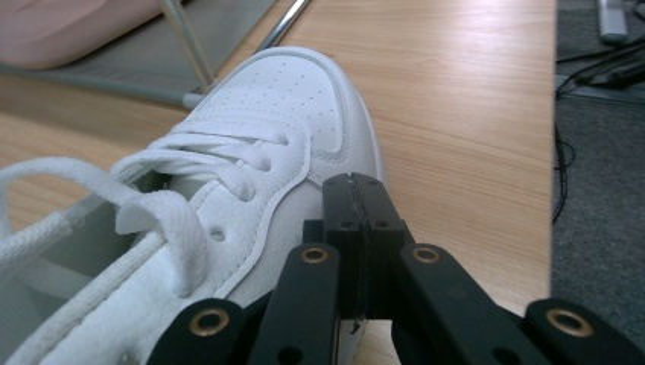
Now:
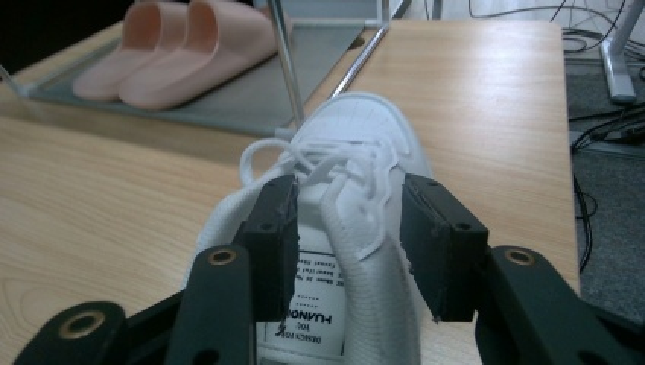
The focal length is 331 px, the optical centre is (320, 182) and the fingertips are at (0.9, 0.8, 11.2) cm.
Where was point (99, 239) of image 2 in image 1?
out of view
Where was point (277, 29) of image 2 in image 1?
out of view
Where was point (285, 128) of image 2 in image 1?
[196, 93]
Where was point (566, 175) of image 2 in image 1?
[547, 156]
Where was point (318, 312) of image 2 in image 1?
out of view
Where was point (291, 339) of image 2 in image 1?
out of view
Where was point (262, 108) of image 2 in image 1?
[175, 66]
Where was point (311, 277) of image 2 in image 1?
out of view
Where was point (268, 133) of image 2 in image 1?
[176, 100]
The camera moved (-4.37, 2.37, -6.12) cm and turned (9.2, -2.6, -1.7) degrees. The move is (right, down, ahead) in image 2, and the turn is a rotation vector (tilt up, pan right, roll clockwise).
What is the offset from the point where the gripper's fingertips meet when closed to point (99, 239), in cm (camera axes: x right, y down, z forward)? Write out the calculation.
Match in image 1: out of view, so can't triangulate
Estimated depth ≈ 26.2 cm
Right of the camera ≈ -17.7 cm
Down from the camera ≈ 4.5 cm
From the fingertips = (right, down, depth) - fingertips = (-17.7, 4.5, 26.2) - (0.9, 0.8, 11.2) = (-18.6, 3.7, 15.0) cm
Between the fingers? no
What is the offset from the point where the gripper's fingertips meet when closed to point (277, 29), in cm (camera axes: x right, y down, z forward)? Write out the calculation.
Match in image 1: out of view, so can't triangulate
Estimated depth ≈ 23.0 cm
Right of the camera = (x - centre x) · depth / focal length = (277 - 320) · 23.0 / 331 = -3.0 cm
Down from the camera = (y - centre y) · depth / focal length = (29 - 182) · 23.0 / 331 = -10.6 cm
From the fingertips = (right, down, depth) - fingertips = (-3.0, -10.6, 23.0) - (0.9, 0.8, 11.2) = (-3.9, -11.4, 11.8) cm
Between the fingers? no
